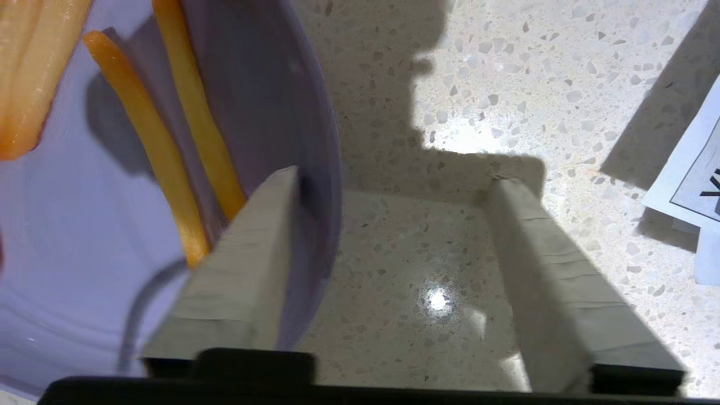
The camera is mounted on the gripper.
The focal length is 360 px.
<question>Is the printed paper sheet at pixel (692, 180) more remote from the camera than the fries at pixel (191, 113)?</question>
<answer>nope</answer>
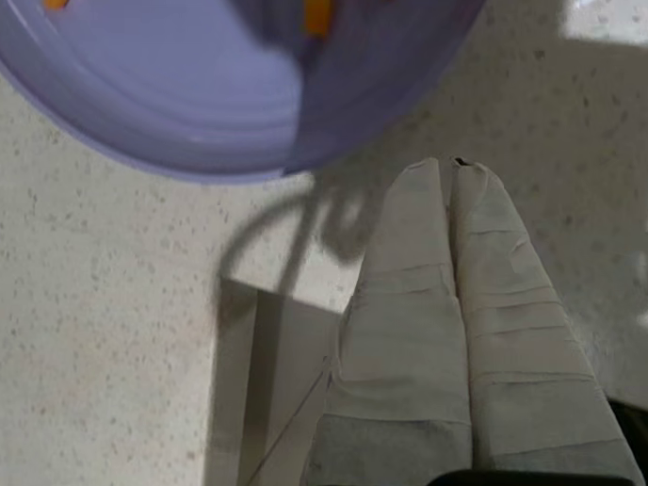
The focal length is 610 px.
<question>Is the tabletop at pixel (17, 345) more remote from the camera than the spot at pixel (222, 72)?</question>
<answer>yep</answer>
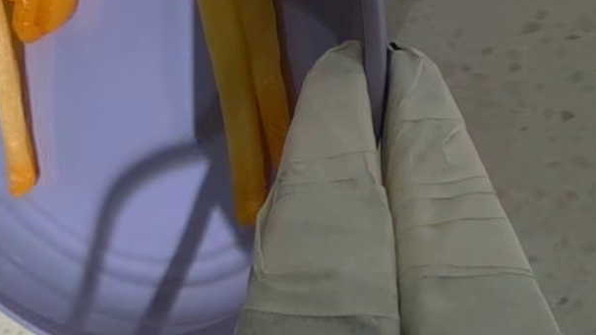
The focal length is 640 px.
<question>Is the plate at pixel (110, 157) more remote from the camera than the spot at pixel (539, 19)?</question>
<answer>yep</answer>
